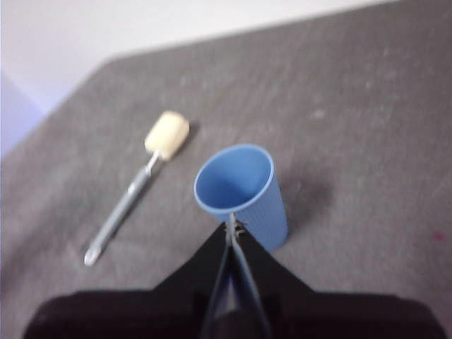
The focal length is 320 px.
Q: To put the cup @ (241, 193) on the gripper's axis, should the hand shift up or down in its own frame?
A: down
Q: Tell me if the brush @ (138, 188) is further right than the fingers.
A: No.
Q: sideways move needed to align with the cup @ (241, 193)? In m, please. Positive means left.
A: -0.013
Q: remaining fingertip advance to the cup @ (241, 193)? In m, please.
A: 0.224
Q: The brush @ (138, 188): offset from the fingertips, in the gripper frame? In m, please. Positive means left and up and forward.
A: [0.149, -0.142, 0.349]
